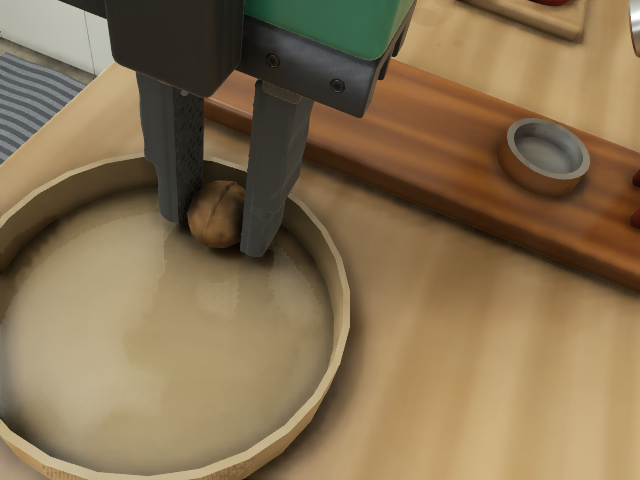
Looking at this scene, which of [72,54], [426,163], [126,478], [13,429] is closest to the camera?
[126,478]

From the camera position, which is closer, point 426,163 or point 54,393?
point 54,393

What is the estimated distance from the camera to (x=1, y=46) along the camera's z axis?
1.610 metres

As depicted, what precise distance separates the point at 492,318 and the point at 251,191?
138 millimetres

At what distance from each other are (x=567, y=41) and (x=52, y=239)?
1.313 feet

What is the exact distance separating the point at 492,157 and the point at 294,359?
168 mm

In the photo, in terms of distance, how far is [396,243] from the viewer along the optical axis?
30.9cm

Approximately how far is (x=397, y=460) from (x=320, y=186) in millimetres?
150

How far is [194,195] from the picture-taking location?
0.273 meters

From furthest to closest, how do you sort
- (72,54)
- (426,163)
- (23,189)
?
(72,54) → (426,163) → (23,189)

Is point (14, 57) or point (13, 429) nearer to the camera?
point (13, 429)

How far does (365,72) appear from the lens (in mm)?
164

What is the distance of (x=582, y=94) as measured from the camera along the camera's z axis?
0.419 metres

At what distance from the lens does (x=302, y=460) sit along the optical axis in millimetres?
234

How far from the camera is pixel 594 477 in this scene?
25.0 centimetres

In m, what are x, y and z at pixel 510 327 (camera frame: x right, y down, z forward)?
(0.094, 0.043, 0.289)

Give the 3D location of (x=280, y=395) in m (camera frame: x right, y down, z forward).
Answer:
(-0.017, 0.065, 0.246)

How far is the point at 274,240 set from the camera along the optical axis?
11.54 inches

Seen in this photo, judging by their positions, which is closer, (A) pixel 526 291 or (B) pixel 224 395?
(B) pixel 224 395

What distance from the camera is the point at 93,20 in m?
1.444

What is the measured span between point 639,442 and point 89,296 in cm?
25.4

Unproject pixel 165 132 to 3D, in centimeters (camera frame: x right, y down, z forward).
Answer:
(-6.1, -4.2, 23.0)

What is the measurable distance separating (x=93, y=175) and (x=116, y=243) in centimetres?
3.4
